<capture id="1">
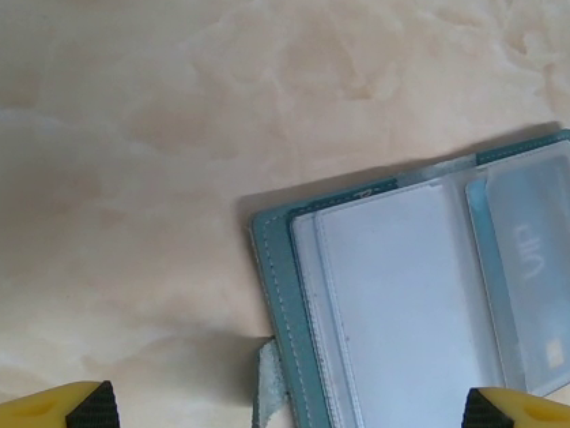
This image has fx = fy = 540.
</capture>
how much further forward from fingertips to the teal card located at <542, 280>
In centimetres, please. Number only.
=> 10.9
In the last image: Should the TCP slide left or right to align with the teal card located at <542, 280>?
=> right
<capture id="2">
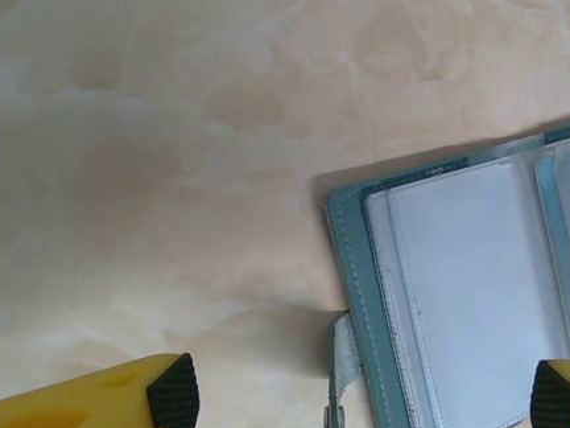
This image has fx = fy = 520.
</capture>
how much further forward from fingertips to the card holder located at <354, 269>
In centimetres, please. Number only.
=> 6.9
